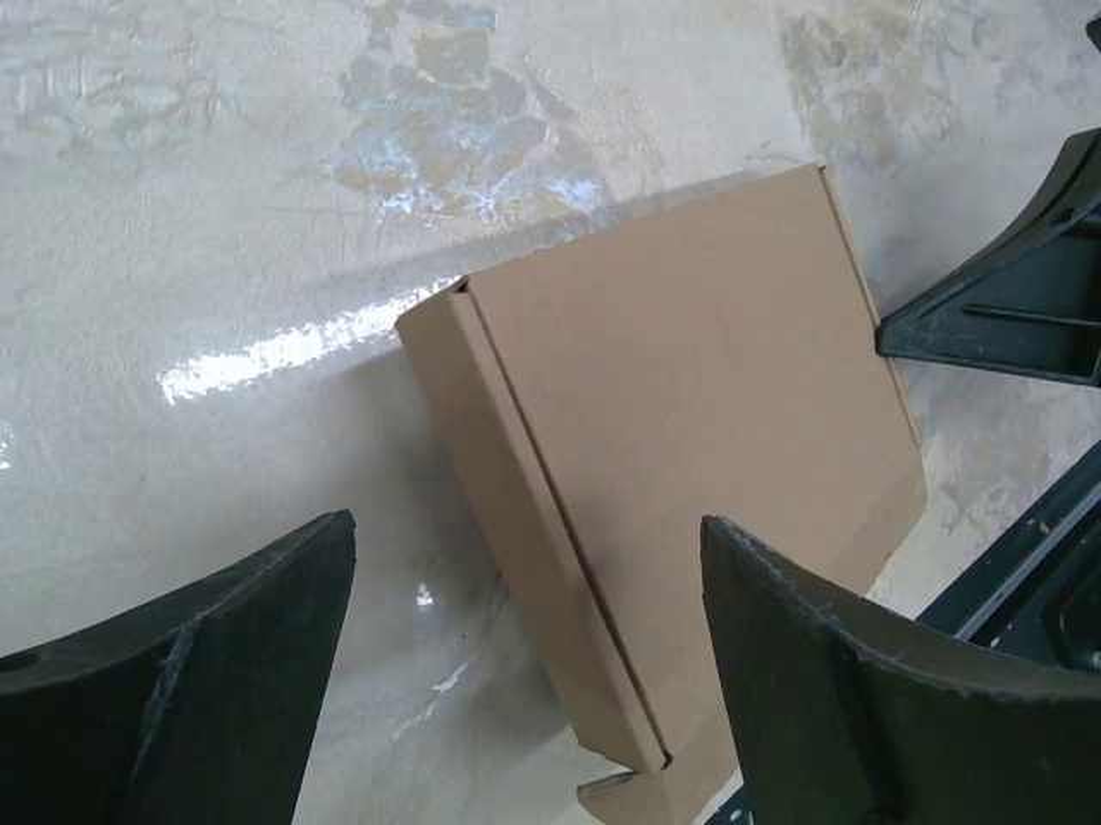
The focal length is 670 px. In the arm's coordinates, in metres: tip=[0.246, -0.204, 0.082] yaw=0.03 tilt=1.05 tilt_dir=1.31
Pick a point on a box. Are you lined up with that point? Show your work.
Box: pixel (671, 368)
Where the gripper would land, going straight down: (477, 525)
Gap right in the picture ≈ 0.056 m
Gap up in the picture ≈ 0.045 m
Picture right, in the arm's axes = (cos(yaw), sin(yaw)) = (cos(0.03), sin(0.03)) = (1.000, 0.030)
Picture up, in the arm's axes = (-sin(yaw), cos(yaw)) = (-0.030, 1.000)
Move = gap right * picture right + gap up * picture up = 0.056 * (1.000, 0.030) + 0.045 * (-0.030, 1.000) = (0.055, 0.047) m
New position = tip + move = (0.246, -0.204) + (0.055, 0.047) = (0.301, -0.157) m
Length of the move = sqrt(0.055^2 + 0.047^2) = 0.072 m
Lined up (within 0.02 m)? 0.072 >= 0.02, so no
